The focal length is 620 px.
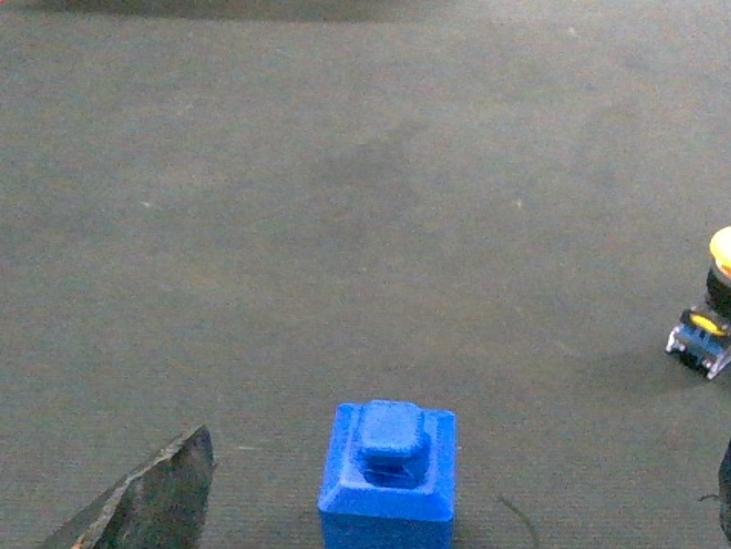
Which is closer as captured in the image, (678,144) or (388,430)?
(388,430)

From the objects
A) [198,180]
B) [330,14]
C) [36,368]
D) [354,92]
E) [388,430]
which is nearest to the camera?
[388,430]

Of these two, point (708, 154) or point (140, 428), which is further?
point (708, 154)

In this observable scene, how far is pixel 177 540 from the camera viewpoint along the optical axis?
8.9 centimetres

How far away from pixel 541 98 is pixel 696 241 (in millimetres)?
268

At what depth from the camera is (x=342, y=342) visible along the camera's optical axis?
1.190 feet

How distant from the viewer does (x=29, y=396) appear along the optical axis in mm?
339

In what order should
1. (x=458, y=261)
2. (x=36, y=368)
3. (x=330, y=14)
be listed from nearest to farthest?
(x=36, y=368) < (x=458, y=261) < (x=330, y=14)

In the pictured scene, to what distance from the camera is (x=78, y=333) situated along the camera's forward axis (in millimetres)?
377

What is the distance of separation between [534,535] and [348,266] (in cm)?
21.8

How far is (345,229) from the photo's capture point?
0.458 metres

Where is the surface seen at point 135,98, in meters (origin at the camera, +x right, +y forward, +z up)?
(-0.229, 0.653, 0.175)

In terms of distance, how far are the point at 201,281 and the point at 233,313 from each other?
0.042 meters

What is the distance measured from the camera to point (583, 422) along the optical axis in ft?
1.015

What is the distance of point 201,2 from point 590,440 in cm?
82.9

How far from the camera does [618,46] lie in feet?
2.509

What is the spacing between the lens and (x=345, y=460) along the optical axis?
213 millimetres

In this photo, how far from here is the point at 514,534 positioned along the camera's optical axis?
26.3cm

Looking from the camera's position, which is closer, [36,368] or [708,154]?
[36,368]

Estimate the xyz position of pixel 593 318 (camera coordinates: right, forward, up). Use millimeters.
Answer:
(141, 372, -27)

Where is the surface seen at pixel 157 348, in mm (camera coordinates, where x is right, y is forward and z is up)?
(-120, 365, -44)

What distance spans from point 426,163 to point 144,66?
37.3cm

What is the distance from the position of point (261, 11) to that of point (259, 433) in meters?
0.712
